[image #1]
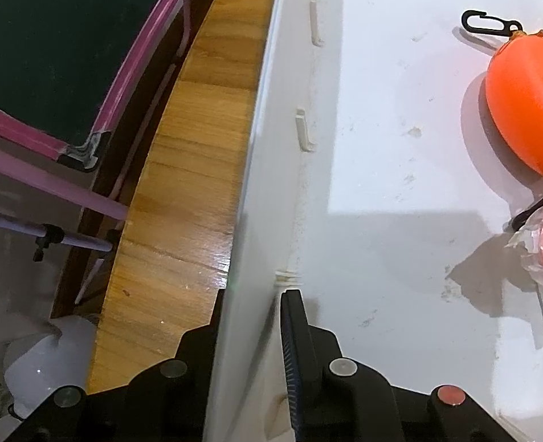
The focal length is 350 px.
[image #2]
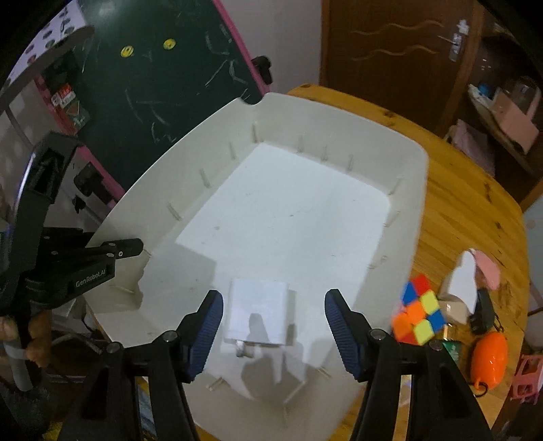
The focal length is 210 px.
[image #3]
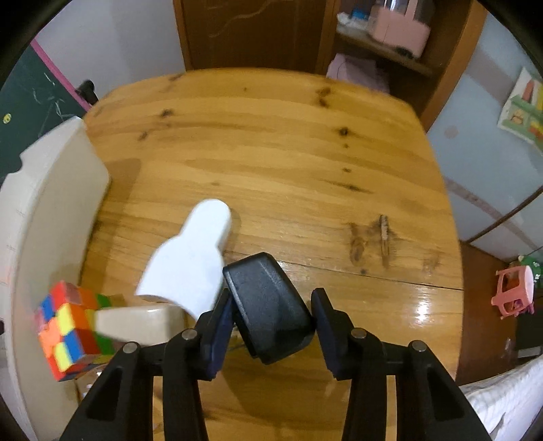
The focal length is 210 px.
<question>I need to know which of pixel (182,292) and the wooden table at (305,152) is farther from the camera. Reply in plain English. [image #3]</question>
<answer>In terms of distance to the camera, between pixel (182,292) and the wooden table at (305,152) the larger belongs to the wooden table at (305,152).</answer>
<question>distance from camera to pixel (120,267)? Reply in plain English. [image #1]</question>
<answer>Pixel (120,267) appears at a camera distance of 16.0 cm.</answer>
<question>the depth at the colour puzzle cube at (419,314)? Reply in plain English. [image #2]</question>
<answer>Looking through the camera, the colour puzzle cube at (419,314) is about 13.4 cm away.</answer>
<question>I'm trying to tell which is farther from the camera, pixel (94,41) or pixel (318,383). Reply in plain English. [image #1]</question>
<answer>Comparing how far pixel (94,41) and pixel (318,383) are from the camera, the farther is pixel (94,41).</answer>
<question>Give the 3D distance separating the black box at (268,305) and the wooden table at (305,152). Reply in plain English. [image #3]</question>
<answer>The Euclidean distance from the black box at (268,305) to the wooden table at (305,152) measures 15.0 cm.</answer>
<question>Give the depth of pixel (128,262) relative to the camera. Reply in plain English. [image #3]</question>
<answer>The camera is separated from pixel (128,262) by 14.5 cm.</answer>
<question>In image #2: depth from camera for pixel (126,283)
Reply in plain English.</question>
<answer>The picture puts pixel (126,283) at a depth of 20.1 cm.</answer>
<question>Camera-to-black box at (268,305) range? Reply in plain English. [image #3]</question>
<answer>The camera is separated from the black box at (268,305) by 11.0 cm.</answer>
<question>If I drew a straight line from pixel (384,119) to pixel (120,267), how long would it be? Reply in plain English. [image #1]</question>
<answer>The distance separating pixel (384,119) and pixel (120,267) is roughly 14.6 cm.</answer>
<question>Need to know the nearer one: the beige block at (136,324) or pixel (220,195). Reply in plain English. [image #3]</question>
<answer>Between the beige block at (136,324) and pixel (220,195), the lens is nearest to the beige block at (136,324).</answer>
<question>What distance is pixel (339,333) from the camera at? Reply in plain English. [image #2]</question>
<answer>In camera coordinates, pixel (339,333) has a depth of 8.5 cm.</answer>
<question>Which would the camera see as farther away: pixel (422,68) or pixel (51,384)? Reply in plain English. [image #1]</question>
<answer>Seen from the camera, of pixel (422,68) and pixel (51,384) the further one is pixel (51,384).</answer>
